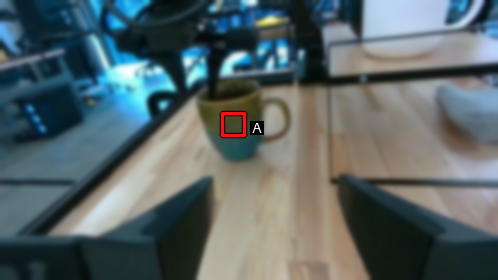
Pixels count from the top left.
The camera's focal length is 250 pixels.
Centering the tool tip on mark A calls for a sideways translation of 3.8 centimetres to the left.
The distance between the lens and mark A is 37.3 centimetres.
